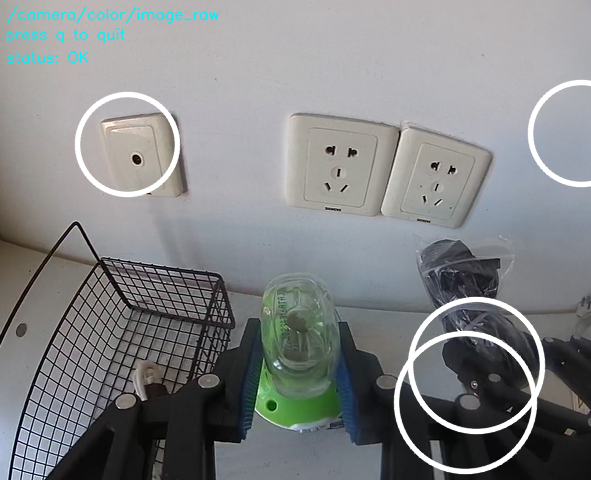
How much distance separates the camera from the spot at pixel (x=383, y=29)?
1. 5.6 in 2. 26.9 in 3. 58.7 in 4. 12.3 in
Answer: 1
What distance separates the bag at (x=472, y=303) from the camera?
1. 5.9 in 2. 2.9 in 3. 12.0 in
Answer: 1
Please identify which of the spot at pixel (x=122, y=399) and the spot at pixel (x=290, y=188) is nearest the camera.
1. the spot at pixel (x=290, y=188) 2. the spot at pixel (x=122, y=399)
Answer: 2
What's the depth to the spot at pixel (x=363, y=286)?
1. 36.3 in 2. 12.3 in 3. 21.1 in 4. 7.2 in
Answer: 2
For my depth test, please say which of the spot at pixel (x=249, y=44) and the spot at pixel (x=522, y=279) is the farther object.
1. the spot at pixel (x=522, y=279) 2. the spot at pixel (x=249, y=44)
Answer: 1
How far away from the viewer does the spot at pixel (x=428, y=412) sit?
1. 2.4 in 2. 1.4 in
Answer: 1
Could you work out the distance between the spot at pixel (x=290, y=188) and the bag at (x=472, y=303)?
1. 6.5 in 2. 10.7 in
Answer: 1
